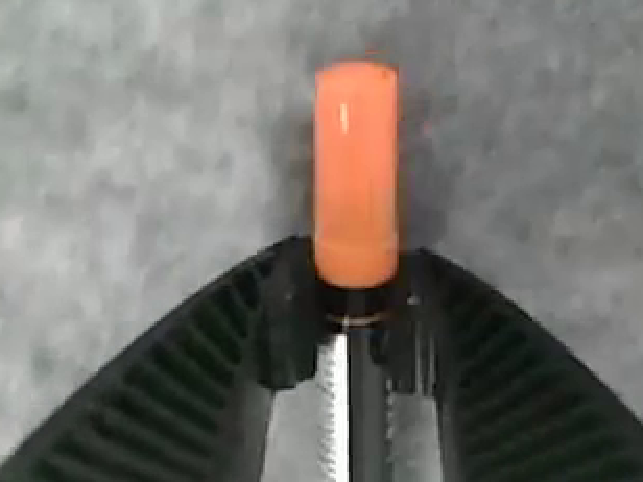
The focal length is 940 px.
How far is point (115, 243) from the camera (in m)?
0.125
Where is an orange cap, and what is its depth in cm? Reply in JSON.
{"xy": [353, 90], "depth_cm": 11.2}
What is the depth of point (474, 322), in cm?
10.9
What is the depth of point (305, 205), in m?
0.124
